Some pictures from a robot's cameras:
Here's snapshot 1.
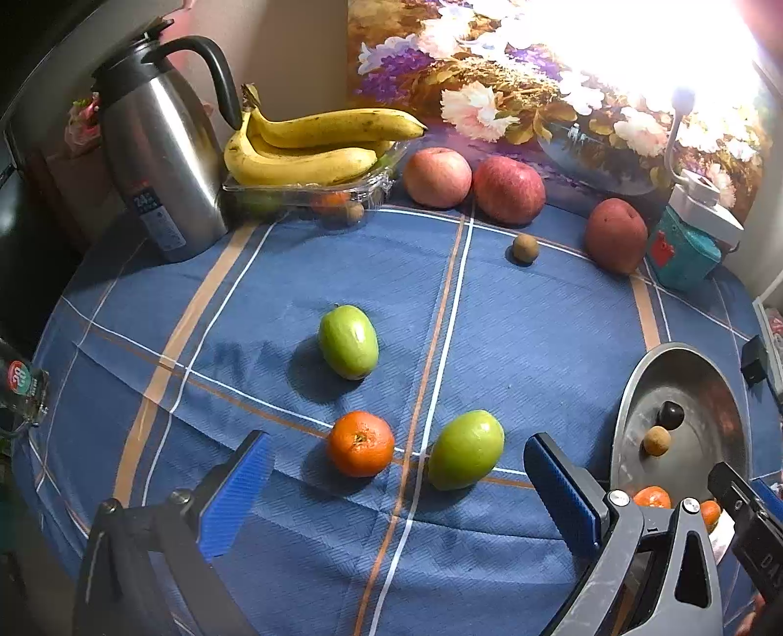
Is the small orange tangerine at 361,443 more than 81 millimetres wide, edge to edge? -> nope
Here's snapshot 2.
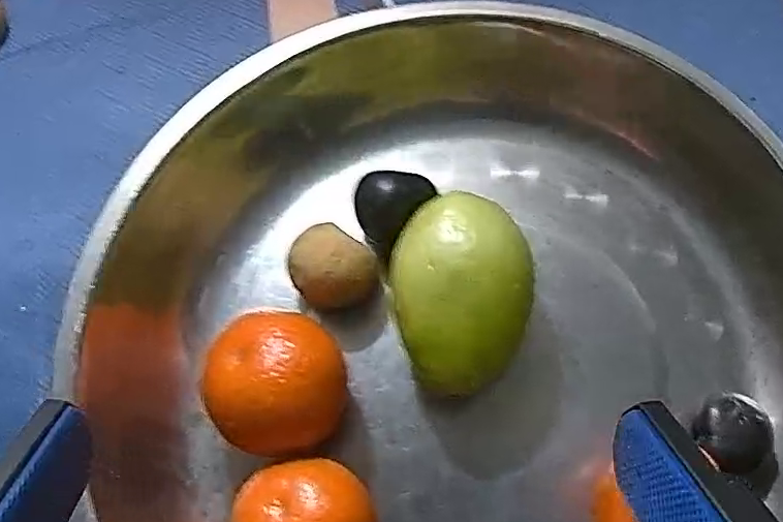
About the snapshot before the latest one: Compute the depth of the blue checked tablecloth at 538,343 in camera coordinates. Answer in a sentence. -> It's 217 millimetres away.
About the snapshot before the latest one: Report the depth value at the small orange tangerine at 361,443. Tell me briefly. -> 158 millimetres.
